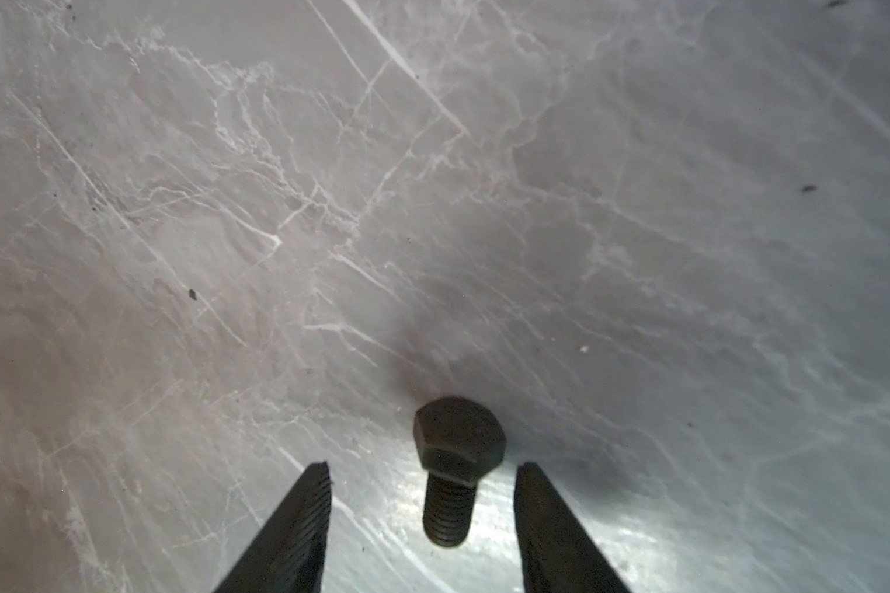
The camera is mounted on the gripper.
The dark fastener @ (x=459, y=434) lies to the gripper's right.
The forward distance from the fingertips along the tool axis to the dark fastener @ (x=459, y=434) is 0.008 m.
